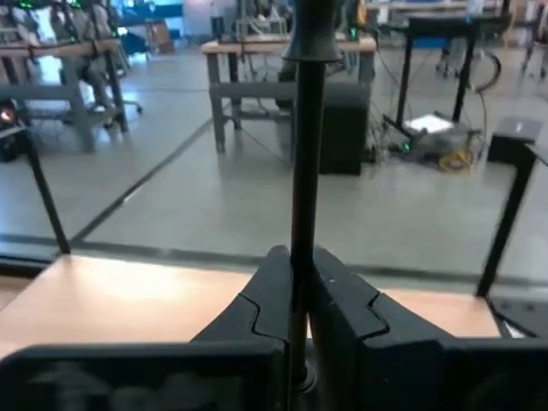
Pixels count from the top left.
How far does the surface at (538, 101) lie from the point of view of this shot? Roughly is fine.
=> 3.9 metres
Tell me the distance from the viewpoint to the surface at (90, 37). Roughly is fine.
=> 3.2 metres
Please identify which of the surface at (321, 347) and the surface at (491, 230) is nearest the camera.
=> the surface at (321, 347)
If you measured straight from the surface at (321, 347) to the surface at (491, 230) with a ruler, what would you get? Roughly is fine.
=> 2.2 metres
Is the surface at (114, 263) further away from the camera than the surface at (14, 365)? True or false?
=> true
